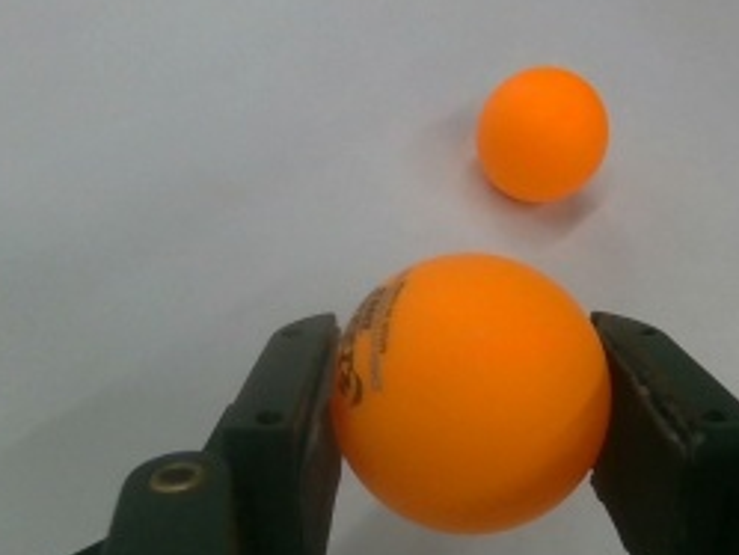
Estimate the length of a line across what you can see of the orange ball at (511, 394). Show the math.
Actual size ~ 3.5 cm
Endpoints: (333, 394), (609, 394)
Size in pixels = 609 - 333 = 276 px
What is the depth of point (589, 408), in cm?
8.1
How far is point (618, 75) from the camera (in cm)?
25.4
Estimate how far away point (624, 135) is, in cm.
23.6
